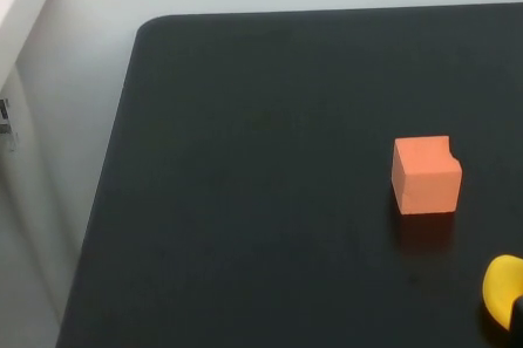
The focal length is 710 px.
Reading the objects left to right like words in a sentence, does the yellow duck come before or after the orange cube at <426, 175>?
A: before
B: after
Answer:
B
Which way does the yellow duck travel if it's shoved inward, toward the photo's middle, left or right?
A: left
B: right
Answer:
A
Printing this photo line by line beginning at the top, would the yellow duck start printing later than the orange cube at <426, 175>?
A: yes
B: no
Answer:
A
